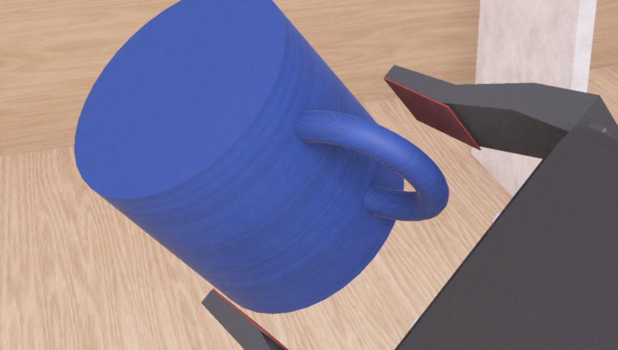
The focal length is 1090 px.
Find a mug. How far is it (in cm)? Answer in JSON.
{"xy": [248, 155], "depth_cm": 32.8}
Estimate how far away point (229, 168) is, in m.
0.33
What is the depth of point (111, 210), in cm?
268.1
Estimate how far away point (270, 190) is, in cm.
33.8
